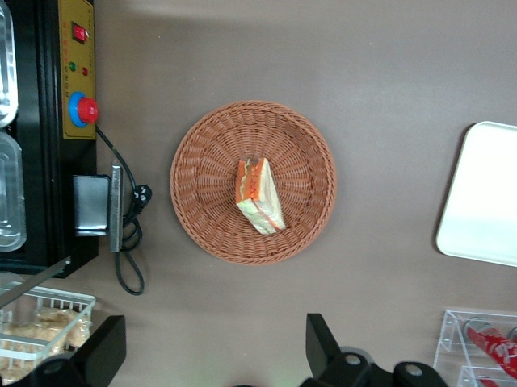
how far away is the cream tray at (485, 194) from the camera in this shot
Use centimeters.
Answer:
approximately 60.0 centimeters
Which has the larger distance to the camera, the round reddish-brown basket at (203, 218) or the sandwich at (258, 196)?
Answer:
the round reddish-brown basket
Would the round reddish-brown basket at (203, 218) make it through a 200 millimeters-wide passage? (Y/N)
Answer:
N
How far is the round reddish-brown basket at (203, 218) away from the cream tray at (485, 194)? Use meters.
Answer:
approximately 0.543 meters
